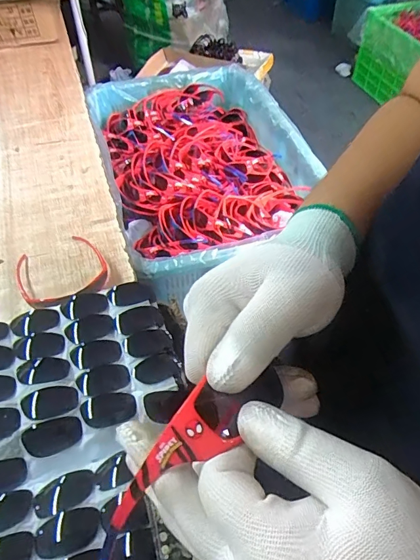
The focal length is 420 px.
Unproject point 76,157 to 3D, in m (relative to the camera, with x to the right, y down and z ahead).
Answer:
(-0.277, -0.255, 0.874)

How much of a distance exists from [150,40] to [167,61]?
76.2cm

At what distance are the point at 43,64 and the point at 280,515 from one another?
1286mm

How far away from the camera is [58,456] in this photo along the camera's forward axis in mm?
417

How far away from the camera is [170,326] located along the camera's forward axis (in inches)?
23.13

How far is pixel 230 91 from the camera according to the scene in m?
1.238

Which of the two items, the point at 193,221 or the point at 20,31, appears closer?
the point at 193,221

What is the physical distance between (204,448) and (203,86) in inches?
48.10

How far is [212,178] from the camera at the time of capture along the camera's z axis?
36.88 inches

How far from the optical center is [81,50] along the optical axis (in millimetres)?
2405

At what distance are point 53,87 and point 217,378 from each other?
3.467 ft

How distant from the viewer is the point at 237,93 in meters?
1.235

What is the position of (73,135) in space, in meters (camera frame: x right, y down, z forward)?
(-0.299, -0.318, 0.924)

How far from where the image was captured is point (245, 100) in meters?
1.243

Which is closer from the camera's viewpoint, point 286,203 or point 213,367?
point 213,367

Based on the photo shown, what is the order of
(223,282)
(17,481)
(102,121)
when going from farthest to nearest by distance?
(102,121) > (17,481) > (223,282)

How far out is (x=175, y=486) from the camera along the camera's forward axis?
7.51 inches

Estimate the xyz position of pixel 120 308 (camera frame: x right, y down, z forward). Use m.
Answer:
(-0.109, 0.035, 0.514)

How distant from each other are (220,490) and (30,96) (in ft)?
3.553

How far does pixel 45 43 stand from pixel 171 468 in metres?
1.298

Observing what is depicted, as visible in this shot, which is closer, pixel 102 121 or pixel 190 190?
pixel 190 190

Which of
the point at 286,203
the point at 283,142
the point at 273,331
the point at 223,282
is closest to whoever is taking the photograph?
the point at 273,331

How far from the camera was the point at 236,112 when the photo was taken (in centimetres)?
125.0
